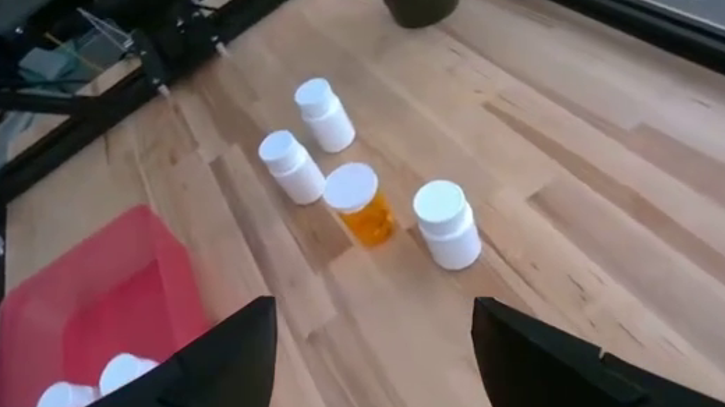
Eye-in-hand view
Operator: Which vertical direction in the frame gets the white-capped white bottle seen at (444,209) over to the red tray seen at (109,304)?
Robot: down
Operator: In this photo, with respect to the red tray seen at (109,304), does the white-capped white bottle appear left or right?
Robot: right
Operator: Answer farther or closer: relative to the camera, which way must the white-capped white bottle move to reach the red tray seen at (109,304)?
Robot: farther
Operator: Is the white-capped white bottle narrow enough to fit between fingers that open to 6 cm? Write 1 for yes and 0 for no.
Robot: 1
